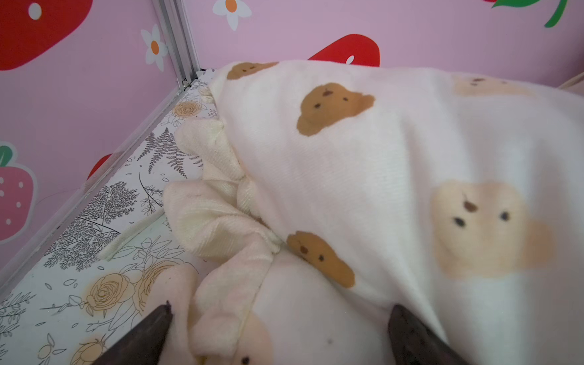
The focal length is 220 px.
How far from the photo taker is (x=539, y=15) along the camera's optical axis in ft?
1.006

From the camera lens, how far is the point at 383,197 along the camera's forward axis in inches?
3.13

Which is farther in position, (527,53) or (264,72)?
(527,53)

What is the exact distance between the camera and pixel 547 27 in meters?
0.318

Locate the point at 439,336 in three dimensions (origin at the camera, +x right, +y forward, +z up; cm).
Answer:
(4.6, 6.9, -4.4)

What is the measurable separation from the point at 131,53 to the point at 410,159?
1.438 ft

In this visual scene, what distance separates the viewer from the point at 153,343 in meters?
0.077

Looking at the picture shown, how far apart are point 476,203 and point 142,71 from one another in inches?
17.95

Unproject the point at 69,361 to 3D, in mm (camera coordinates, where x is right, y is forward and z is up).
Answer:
(-147, 139, -111)

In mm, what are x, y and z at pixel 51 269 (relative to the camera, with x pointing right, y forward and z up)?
(-202, 178, -68)

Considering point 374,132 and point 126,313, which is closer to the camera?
point 374,132

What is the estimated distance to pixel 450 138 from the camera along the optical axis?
0.263 ft

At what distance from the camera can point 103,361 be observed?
0.061 metres

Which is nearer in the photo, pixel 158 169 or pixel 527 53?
pixel 158 169

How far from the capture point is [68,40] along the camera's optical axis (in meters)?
0.266

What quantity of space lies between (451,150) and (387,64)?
33.8 centimetres

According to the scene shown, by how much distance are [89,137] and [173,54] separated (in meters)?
0.172

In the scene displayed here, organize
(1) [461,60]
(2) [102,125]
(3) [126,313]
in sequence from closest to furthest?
(3) [126,313], (2) [102,125], (1) [461,60]

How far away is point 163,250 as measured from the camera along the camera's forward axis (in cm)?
18.9

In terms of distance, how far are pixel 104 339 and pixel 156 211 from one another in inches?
3.82

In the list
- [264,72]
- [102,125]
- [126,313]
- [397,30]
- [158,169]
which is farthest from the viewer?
[397,30]

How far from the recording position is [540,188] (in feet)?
0.216

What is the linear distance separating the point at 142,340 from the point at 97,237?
17.9cm
